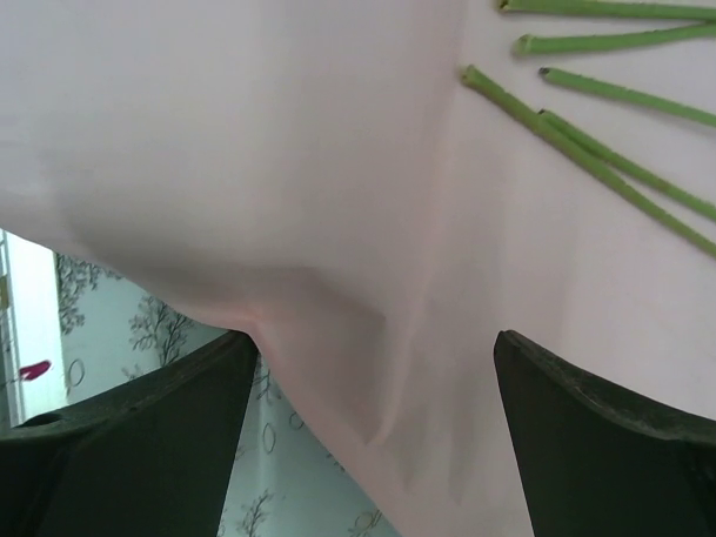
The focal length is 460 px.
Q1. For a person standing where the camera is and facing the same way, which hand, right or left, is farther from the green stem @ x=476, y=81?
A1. Left

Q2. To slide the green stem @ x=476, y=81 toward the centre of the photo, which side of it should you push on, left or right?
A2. Right

